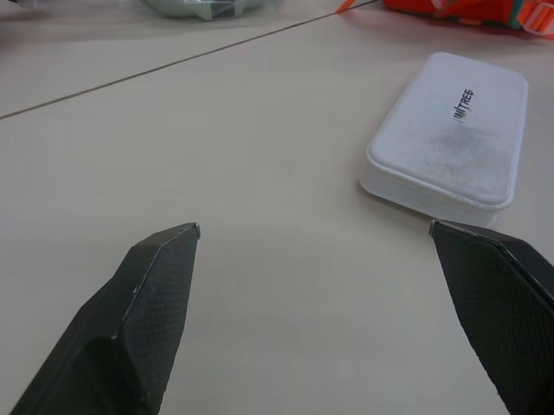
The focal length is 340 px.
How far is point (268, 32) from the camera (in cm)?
37.0
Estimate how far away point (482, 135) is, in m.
0.206
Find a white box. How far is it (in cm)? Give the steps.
Position in the image: (441, 157)
Opposite edges: (386, 119), (518, 156)
Size in the image = √((518 - 386)² + (156 - 119)²) = 137 px
True size ≈ 7.8 cm
Distance from the camera = focal length × true size / size in the image = 340 × 7.8 / 137 = 19.4 cm
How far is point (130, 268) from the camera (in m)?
0.067
